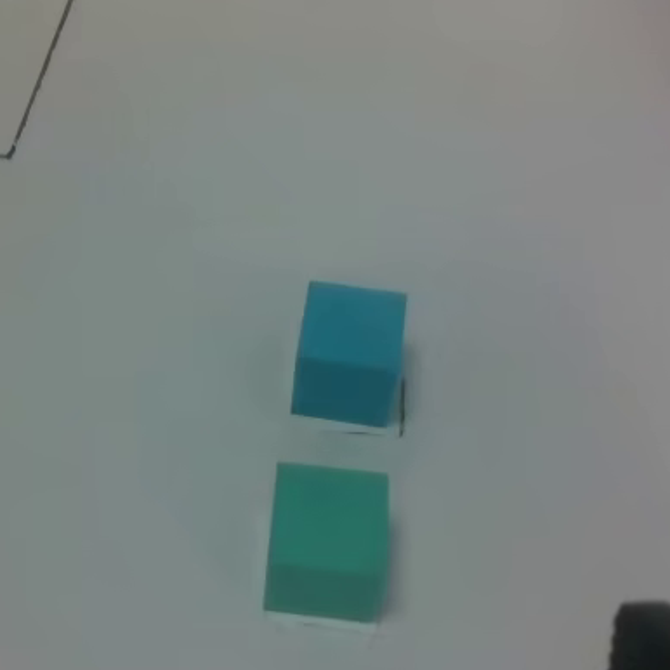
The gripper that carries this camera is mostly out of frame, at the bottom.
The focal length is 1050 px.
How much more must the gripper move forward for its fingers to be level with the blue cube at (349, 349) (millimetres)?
286 millimetres.

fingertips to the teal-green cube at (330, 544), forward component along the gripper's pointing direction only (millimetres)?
212 millimetres.

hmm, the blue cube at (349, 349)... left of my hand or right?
Right.

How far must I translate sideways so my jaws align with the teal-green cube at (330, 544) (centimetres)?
5.0 centimetres right.

